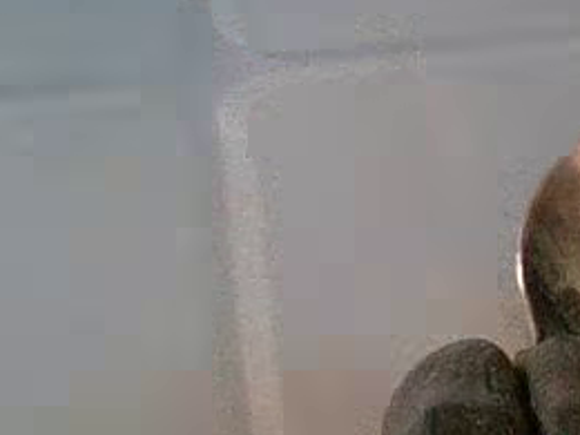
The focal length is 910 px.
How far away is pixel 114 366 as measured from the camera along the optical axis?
0.105 metres

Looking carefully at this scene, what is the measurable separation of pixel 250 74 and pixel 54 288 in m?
0.044

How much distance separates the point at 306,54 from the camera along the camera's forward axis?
0.459ft

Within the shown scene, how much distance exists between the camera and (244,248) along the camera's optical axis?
116mm

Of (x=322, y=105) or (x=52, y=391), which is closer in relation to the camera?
(x=52, y=391)

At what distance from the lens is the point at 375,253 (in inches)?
4.57

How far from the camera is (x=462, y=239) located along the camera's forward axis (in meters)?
0.117

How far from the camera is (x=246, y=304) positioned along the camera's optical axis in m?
0.111

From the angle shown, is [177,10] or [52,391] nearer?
[52,391]

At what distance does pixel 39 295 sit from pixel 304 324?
31 mm

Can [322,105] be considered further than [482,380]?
Yes

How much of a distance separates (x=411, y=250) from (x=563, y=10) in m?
0.059

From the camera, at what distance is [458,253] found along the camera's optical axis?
0.116 m

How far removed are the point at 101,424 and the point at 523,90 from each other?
0.078 m

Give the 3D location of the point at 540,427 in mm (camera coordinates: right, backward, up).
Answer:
(21, -72, -18)

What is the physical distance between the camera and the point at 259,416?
0.101 meters

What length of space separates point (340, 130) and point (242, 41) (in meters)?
0.023

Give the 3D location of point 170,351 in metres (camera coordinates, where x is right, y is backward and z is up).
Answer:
(-0.014, -0.107, -0.016)

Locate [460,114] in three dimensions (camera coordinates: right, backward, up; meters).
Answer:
(0.025, -0.132, 0.015)

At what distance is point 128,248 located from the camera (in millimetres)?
116
